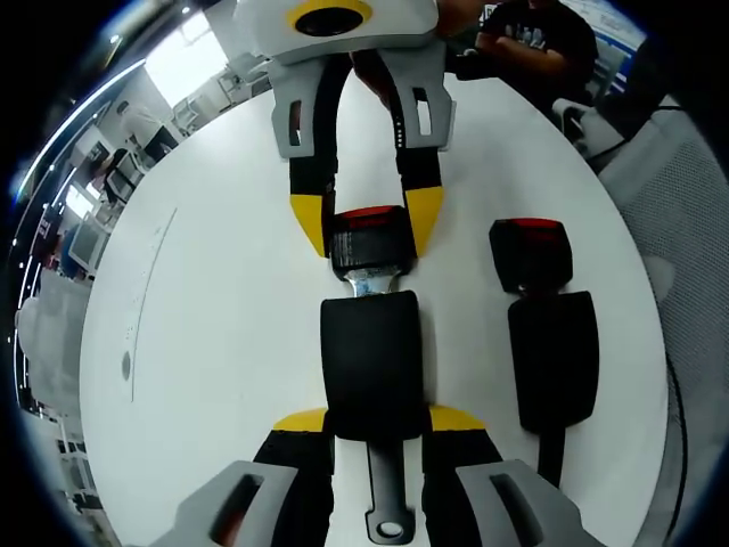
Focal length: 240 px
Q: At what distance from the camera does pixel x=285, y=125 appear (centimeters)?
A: Around 10.3 cm.
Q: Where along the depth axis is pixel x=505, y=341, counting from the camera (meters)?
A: Around 0.130 m.
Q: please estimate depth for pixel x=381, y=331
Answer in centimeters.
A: Around 11.0 cm.
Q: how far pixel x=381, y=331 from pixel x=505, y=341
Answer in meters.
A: Around 0.080 m.
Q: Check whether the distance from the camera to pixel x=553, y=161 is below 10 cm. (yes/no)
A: No.
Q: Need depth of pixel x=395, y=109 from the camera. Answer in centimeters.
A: Around 10.0 cm.
